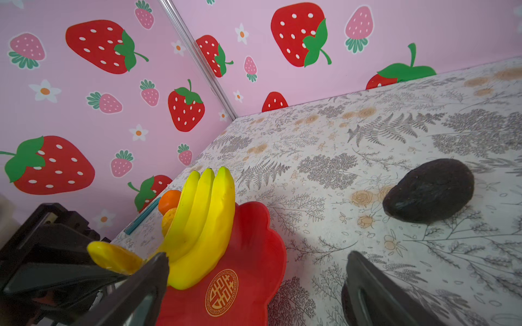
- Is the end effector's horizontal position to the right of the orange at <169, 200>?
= Yes.
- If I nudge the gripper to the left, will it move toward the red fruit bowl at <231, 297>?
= Yes.
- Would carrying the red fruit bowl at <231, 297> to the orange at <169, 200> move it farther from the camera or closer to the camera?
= farther
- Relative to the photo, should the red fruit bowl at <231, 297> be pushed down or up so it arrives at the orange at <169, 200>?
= up
